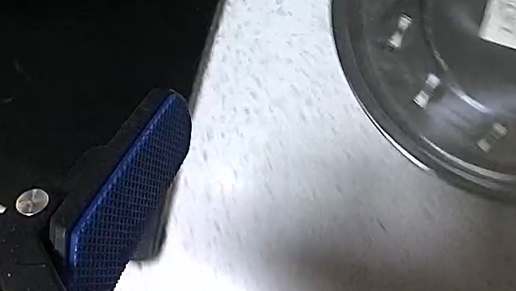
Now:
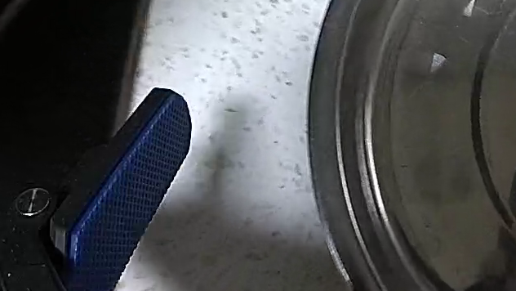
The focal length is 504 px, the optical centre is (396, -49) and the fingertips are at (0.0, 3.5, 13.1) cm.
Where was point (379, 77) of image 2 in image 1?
out of view
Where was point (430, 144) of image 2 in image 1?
[395, 18]
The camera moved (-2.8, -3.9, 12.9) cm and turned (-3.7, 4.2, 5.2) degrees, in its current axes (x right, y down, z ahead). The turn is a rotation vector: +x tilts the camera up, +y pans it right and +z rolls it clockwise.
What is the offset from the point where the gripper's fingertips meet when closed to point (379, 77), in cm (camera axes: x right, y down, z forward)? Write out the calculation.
Same point in image 1: out of view, so can't triangulate
Depth ≈ 14.6 cm
Right of the camera = (x − centre x) × depth / focal length = (379 − 396) × 14.6 / 504 = -0.5 cm
Down from the camera = (y − centre y) × depth / focal length = (77 − (-49)) × 14.6 / 504 = 3.6 cm
Offset = (right, down, depth) − fingertips = (-0.5, 3.6, 14.6) − (0.0, 3.5, 13.1) = (-0.5, 0.1, 1.5) cm
Between the fingers? maybe
